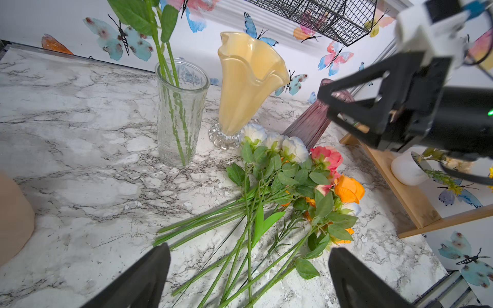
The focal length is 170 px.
Aligning the claw with the yellow vase in the tool frame takes 0.1 inches to the left and 1.9 inches up.
Measured at the fingertips, my distance to the pink rose seen at x=326, y=155 is 16.7 inches.
Only counting the approach direction, the yellow vase is forward of the fingertip plane by 10.5 inches.
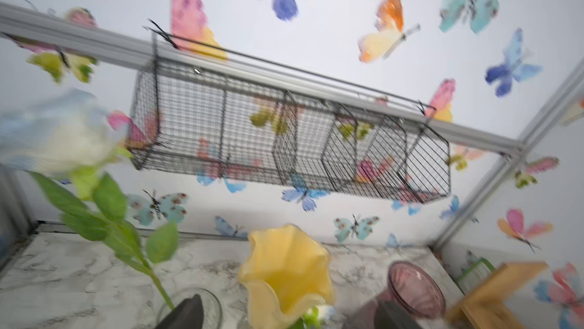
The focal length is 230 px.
Measured at the fingertips, my distance to the yellow vase is 11.7 inches.
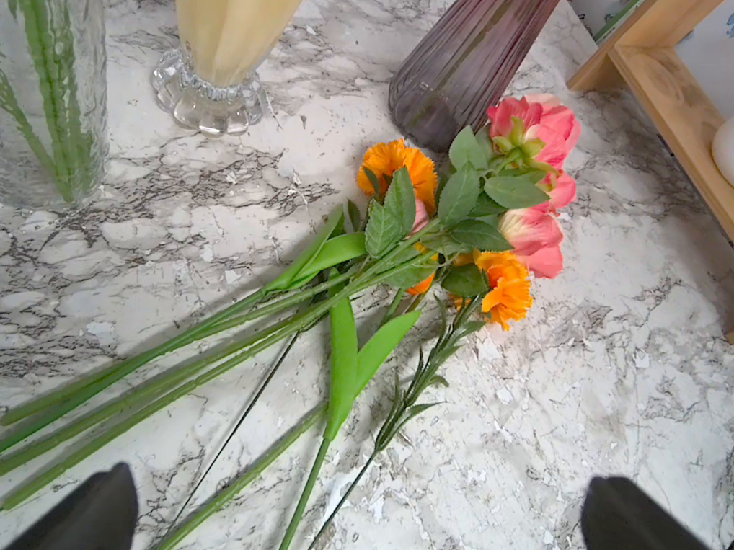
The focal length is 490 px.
Measured at the fingertips, my distance to the pink rose seen at x=531, y=230 is 12.9 inches.
